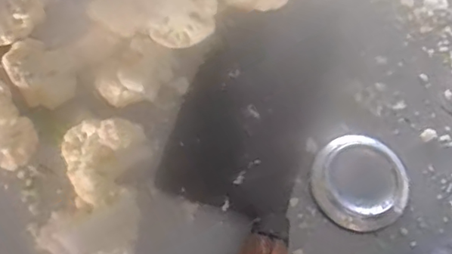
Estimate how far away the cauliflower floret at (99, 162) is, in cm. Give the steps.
Edges: (94, 118), (94, 207)
Actual size: about 5.6 cm
Size in pixels = 207 - 118 = 89 px
Focal length: about 560 px
Depth = focal length * actual size / size in pixels = 560 * 5.6 / 89 = 35.2 cm
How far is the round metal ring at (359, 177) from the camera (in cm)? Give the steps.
Edges: (309, 184), (409, 184)
Actual size: about 6.5 cm
Size in pixels = 409 - 309 = 100 px
Depth = focal length * actual size / size in pixels = 560 * 6.5 / 100 = 36.4 cm
